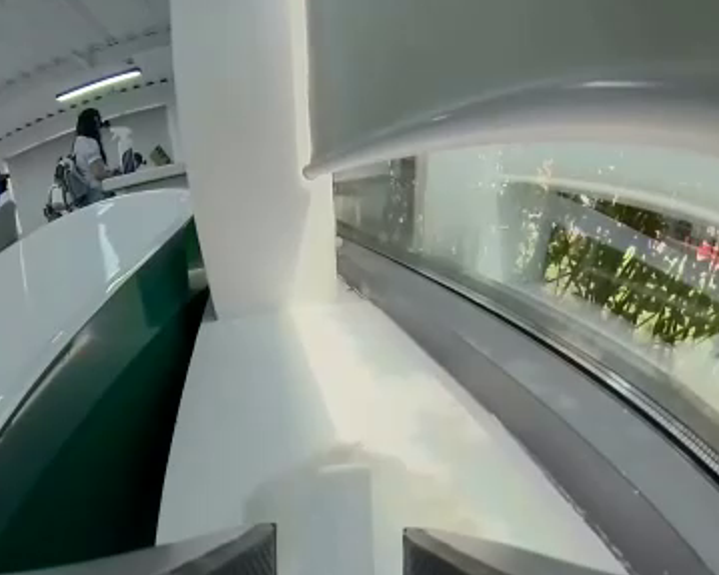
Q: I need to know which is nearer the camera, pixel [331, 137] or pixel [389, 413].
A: Pixel [389, 413].
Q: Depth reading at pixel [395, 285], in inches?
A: 17.6 inches.
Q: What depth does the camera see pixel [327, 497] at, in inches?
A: 6.9 inches.
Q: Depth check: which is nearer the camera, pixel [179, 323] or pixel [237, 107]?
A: Pixel [237, 107].
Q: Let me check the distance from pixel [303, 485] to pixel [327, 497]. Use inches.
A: 0.8 inches.
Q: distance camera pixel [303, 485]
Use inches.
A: 7.2 inches.
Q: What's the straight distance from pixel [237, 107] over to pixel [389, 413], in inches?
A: 16.8 inches.
